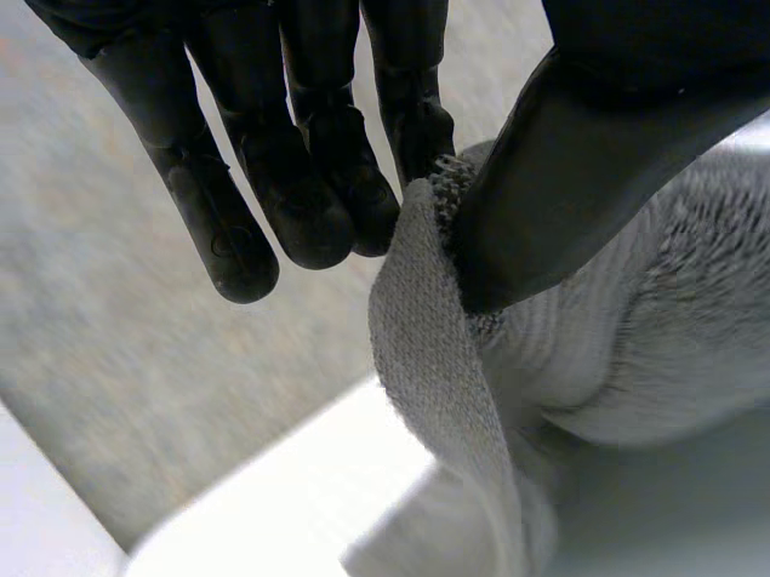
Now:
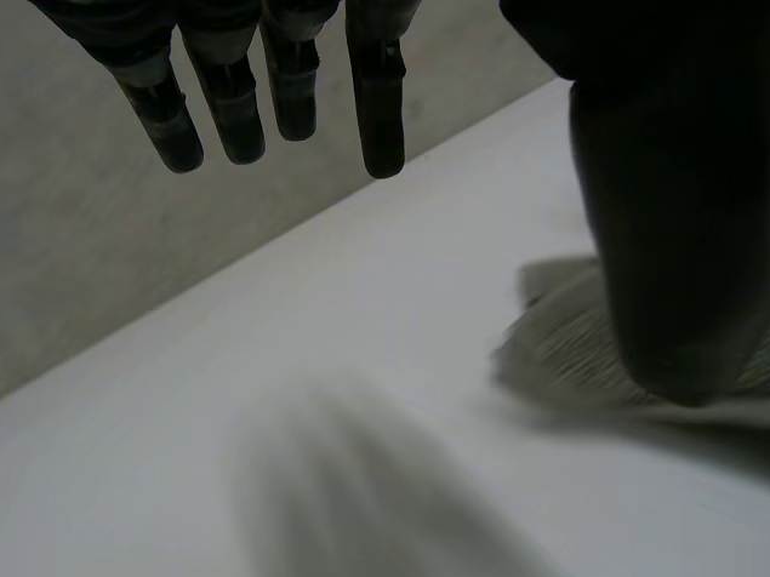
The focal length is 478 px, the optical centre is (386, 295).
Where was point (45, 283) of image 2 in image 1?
[212, 404]
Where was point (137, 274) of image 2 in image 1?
[288, 392]
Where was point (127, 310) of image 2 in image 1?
[279, 427]
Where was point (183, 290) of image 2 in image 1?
[328, 405]
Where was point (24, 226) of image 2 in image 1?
[199, 353]
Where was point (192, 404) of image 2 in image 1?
[379, 530]
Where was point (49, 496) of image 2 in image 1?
out of view
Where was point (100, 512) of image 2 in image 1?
out of view
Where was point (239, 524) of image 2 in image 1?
out of view
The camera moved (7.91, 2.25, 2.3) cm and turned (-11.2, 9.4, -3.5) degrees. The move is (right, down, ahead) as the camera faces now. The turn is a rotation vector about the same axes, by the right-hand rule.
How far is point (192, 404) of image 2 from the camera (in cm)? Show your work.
Match in image 1: (379, 530)
Lens distortion: small
Without the rotation = (379, 530) rotated by (11.2, -9.4, 3.5) degrees = (292, 423)
Parallax in x = 292 - 192 = 100 px
Pixels from centre = 292 - 386 = -94 px
Depth = (focal length × move right - pixels from centre × move ahead) / parallax = (478 × 7.91 - (-94) × 2.3) / 100 = (3780.98 - (-216.2)) / 100 = 3997.18 / 100 = 40.0 cm
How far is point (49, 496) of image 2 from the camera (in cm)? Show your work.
Match in image 1: out of view, so can't triangulate
Estimated depth ≈ 36.2 cm
